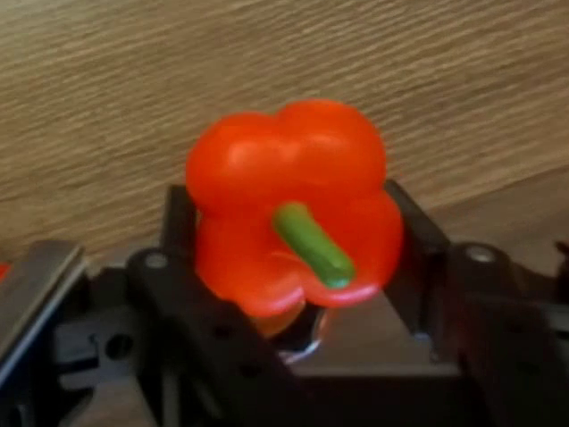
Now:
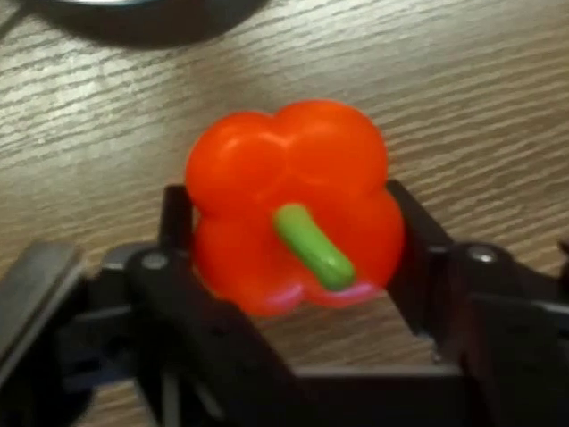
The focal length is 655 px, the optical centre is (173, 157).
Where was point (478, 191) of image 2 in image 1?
out of view
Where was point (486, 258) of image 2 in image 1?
on the gripper
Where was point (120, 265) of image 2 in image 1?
on the gripper
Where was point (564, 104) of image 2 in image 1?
out of view
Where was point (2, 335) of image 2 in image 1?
on the gripper
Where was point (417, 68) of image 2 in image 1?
out of view
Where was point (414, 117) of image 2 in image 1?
out of view
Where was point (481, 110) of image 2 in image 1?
out of view
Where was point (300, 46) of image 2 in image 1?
out of view
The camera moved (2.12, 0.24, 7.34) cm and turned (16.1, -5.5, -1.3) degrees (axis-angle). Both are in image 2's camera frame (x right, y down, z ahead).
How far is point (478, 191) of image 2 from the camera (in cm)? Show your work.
Match in image 1: out of view, so can't triangulate
Depth by eye ≈ 19.1 cm
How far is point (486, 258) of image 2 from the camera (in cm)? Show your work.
Match in image 1: it moves with the camera, so can't triangulate
Depth by eye ≈ 12.6 cm
